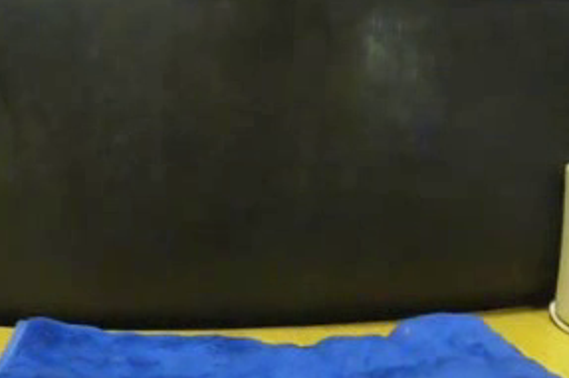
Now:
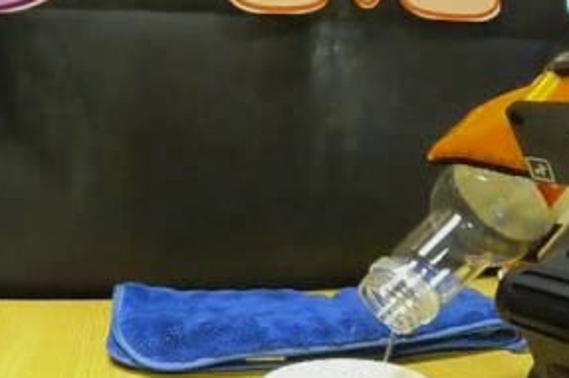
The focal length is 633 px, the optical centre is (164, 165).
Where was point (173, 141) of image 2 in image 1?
[113, 132]
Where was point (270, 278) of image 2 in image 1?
[238, 312]
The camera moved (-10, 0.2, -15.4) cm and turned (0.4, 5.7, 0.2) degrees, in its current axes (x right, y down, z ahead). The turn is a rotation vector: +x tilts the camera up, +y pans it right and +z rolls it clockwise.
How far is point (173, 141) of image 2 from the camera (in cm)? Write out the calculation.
Match in image 1: (113, 132)
Lens distortion: small
With the camera's turn undone = (113, 132) rotated by (-0.4, -5.7, -0.2) degrees = (49, 136)
Parallax in x = 49 - 173 = -124 px
Pixels from centre = 49 - 164 = -115 px
Depth = (focal length * move right - pixels from centre * move ahead) / parallax = (633 * (-10) - (-115) * (-15.4)) / (-124) = (-6330 - 1771) / (-124) = -8101 / (-124) = 65.3 cm
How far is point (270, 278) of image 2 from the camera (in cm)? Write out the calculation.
Match in image 1: (238, 312)
Lens distortion: too large to triangulate
Estimated depth ≈ 68.3 cm
